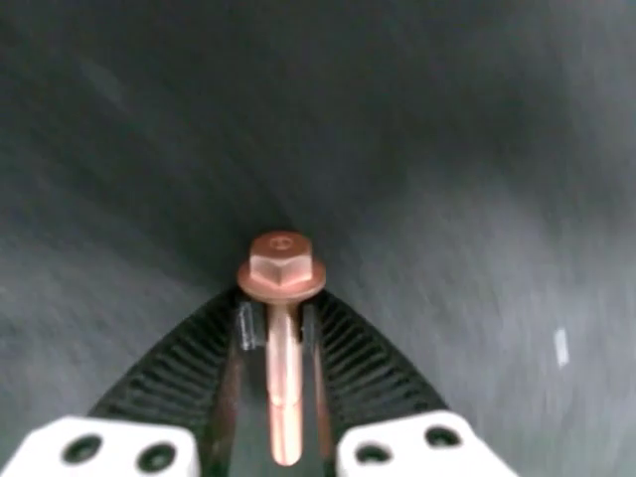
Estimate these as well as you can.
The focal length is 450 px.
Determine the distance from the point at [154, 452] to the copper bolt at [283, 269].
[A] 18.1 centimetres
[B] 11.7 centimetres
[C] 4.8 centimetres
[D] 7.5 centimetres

[C]

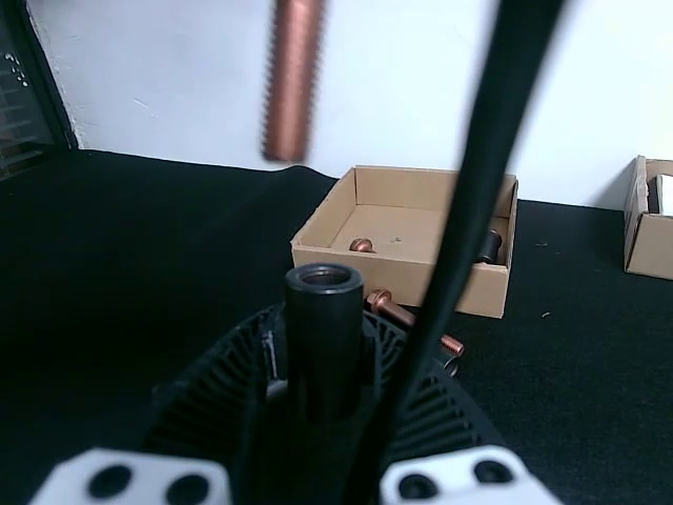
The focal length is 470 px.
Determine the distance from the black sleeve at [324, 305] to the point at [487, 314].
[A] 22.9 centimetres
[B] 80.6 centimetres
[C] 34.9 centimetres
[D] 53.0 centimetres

[A]

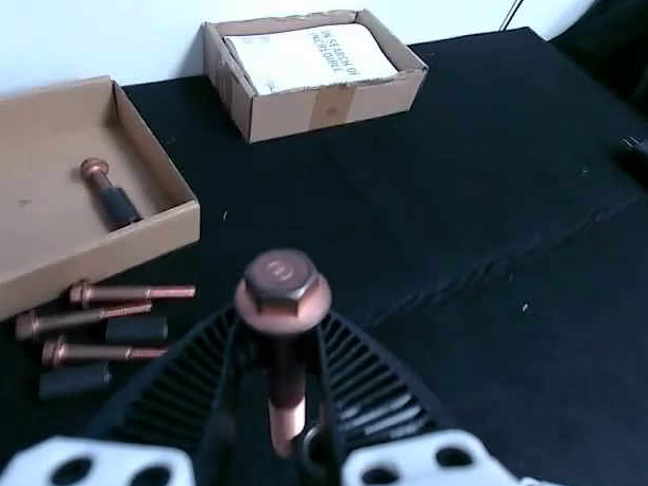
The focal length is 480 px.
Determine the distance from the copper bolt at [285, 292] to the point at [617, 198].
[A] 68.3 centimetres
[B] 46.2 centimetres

[B]

